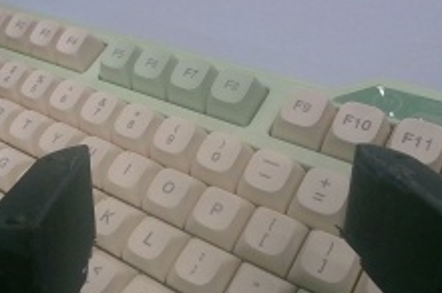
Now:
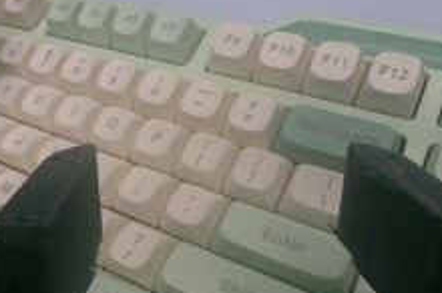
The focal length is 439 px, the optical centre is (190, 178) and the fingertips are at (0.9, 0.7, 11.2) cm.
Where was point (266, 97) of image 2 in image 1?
[339, 175]
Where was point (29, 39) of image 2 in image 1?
[81, 83]
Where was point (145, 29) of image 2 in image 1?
[206, 84]
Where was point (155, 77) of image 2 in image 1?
[217, 140]
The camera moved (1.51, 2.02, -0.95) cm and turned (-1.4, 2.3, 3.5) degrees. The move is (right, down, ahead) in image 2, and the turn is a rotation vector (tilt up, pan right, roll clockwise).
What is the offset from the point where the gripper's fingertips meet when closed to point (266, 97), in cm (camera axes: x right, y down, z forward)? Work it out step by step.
Match in image 1: (339, 175)
Lens distortion: small
Without the rotation = (339, 175) rotated by (1.4, -2.3, -3.5) degrees = (319, 156)
Shift in y = 156 - 97 = 59 px
Pixels from centre = 156 - 178 = -22 px
Depth = (focal length · move down - pixels from centre · move ahead) / shift = (439 · 2.02 - (-22) · (-0.95)) / 59 = (886.78 - 20.9) / 59 = 865.88 / 59 = 14.7 cm
Right of the camera = (x - centre x) · depth / focal length = (266 - 190) · 14.7 / 439 = 2.5 cm
Down from the camera = (y - centre y) · depth / focal length = (97 - 178) · 14.7 / 439 = -2.7 cm
From the fingertips = (right, down, depth) - fingertips = (2.5, -2.7, 14.7) - (0.9, 0.7, 11.2) = (1.6, -3.4, 3.5) cm
Between the fingers? no
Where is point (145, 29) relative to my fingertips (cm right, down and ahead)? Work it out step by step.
Match in image 1: (206, 84)
Lens distortion: small
Without the rotation = (206, 84) rotated by (1.4, -2.3, -3.5) degrees = (182, 72)
Shift in y = 72 - 29 = 43 px
Pixels from centre = 72 - 178 = -106 px
Depth = (focal length · move down - pixels from centre · move ahead) / shift = (439 · 2.02 - (-106) · (-0.95)) / 43 = (886.78 - 100.7) / 43 = 786.08 / 43 = 18.3 cm
Right of the camera = (x - centre x) · depth / focal length = (145 - 190) · 18.3 / 439 = -1.9 cm
Down from the camera = (y - centre y) · depth / focal length = (29 - 178) · 18.3 / 439 = -6.2 cm
From the fingertips = (right, down, depth) - fingertips = (-1.9, -6.2, 18.3) - (0.9, 0.7, 11.2) = (-2.8, -6.9, 7.1) cm
Between the fingers? no
